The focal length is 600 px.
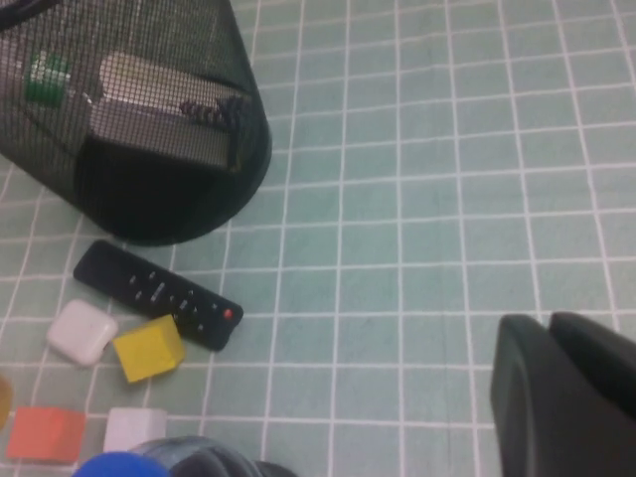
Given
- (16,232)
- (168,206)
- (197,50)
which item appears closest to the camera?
(197,50)

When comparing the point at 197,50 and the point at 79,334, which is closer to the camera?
the point at 197,50

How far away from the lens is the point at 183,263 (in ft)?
1.710

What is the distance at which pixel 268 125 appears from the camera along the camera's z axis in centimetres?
55.8

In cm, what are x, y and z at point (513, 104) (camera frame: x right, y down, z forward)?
(16.5, -12.3, 50.8)

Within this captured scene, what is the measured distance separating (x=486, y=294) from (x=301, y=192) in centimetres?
17.8

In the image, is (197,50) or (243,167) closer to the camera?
(197,50)

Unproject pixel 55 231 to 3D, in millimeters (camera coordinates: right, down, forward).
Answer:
(-244, -19, 568)

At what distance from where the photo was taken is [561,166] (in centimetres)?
47.6

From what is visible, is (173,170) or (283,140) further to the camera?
(283,140)

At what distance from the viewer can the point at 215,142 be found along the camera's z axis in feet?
1.431

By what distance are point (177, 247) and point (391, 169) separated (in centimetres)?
19.8

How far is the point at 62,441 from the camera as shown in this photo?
444 mm

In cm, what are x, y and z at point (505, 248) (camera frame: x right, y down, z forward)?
(14.3, -0.2, 45.9)

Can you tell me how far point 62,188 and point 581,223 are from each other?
0.378 metres

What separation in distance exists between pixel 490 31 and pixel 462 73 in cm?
5.0

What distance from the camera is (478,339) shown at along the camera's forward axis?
436mm

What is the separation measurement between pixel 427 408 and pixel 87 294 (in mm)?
305

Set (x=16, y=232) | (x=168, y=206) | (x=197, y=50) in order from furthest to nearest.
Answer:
(x=16, y=232), (x=168, y=206), (x=197, y=50)

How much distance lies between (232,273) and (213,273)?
0.056ft

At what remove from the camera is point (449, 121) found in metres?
0.516

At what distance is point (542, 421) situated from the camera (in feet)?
0.237

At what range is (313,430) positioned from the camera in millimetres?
438
